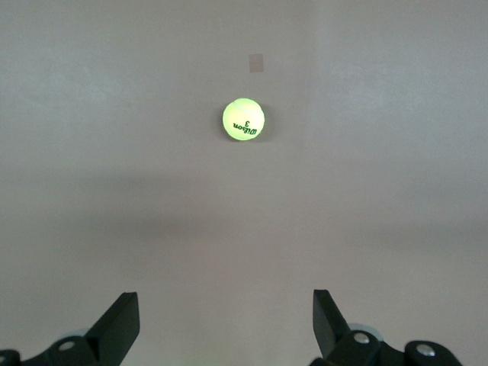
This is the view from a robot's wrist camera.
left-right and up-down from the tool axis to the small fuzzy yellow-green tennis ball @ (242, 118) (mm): right: 4, up: 141
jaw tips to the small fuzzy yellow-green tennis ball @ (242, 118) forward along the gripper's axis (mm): 310
